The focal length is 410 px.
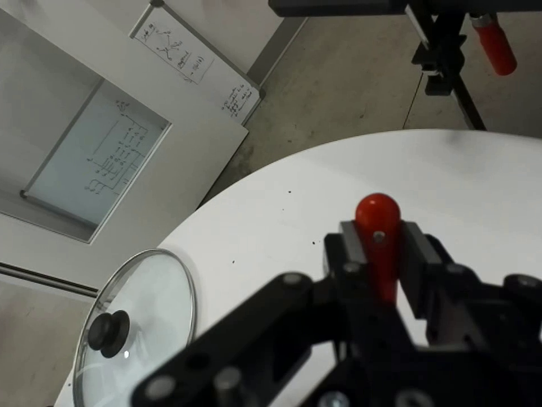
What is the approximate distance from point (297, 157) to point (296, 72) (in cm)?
141.8

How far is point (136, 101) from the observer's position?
1.650m

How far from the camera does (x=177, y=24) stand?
1.611 metres

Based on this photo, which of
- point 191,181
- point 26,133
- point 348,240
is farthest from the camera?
point 191,181

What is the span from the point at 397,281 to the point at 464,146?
0.261m

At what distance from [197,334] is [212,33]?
1.521 metres

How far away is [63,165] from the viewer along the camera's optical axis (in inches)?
63.56

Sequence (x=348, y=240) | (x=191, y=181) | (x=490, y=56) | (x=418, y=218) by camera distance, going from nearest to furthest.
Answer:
(x=348, y=240), (x=418, y=218), (x=490, y=56), (x=191, y=181)

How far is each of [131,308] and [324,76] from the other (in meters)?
1.347

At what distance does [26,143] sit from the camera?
1.532m

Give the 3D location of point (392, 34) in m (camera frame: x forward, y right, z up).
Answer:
(1.534, 0.459, 0.636)

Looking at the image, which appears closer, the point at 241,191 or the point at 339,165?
the point at 339,165

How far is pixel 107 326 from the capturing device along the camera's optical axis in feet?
1.733

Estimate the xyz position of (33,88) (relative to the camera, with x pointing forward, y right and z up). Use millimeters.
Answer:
(1474, -806, 391)

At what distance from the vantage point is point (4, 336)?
8.215 ft

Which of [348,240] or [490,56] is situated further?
[490,56]

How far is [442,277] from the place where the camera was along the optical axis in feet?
0.398

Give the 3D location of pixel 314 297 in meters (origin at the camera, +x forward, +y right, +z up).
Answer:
(0.117, 0.012, -0.027)

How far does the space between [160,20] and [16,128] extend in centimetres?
63.1

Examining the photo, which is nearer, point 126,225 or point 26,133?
point 26,133

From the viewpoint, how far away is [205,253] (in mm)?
557

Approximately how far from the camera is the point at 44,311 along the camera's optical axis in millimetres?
2303

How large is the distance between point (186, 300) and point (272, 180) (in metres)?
0.188
